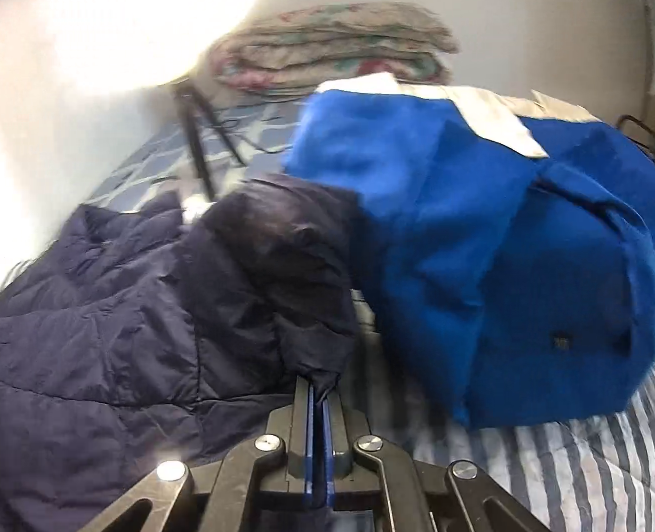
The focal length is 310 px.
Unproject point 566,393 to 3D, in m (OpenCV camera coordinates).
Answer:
(0.135, 0.065, 0.124)

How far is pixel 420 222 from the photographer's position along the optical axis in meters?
0.136

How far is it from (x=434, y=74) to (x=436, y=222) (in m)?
0.902

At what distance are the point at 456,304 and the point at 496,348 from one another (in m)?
0.034

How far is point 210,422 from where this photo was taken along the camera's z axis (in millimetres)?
125

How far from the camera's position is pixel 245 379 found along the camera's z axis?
0.128 meters

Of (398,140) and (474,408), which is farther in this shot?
(398,140)

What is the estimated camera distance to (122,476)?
111 mm

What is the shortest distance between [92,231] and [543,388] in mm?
463

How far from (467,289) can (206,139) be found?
20.15 inches

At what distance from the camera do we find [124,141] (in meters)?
0.711

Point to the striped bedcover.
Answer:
(584, 479)

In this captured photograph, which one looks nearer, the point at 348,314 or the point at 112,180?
the point at 348,314

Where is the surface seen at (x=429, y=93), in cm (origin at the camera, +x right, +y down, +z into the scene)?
(9.4, -16.1, 24.5)

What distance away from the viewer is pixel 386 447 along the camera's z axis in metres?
0.072

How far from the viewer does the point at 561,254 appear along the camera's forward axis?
0.125m

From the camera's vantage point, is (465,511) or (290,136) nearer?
(465,511)

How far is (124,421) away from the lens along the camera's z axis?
132 millimetres
